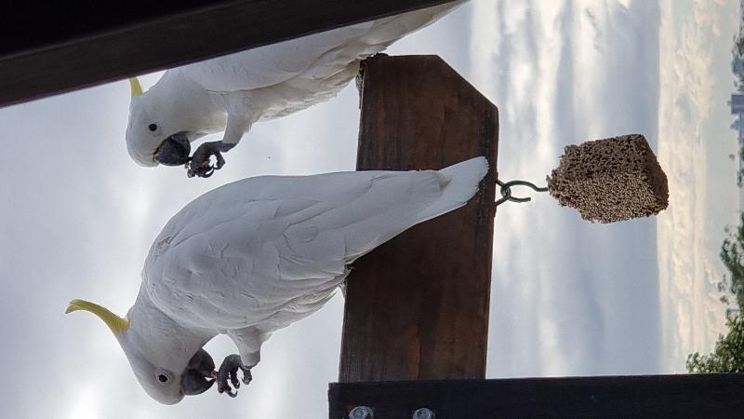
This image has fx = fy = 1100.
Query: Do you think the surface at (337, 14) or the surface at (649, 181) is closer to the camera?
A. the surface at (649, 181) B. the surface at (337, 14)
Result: B.
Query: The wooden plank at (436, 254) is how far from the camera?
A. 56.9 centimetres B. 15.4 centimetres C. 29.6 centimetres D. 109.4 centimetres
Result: D.
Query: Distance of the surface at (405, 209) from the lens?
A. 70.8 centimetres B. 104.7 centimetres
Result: B.
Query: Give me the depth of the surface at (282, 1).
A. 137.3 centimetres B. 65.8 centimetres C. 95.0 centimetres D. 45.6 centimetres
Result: B.
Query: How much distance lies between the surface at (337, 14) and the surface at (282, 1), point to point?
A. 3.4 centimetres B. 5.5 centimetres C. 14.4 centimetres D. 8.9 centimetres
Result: A.
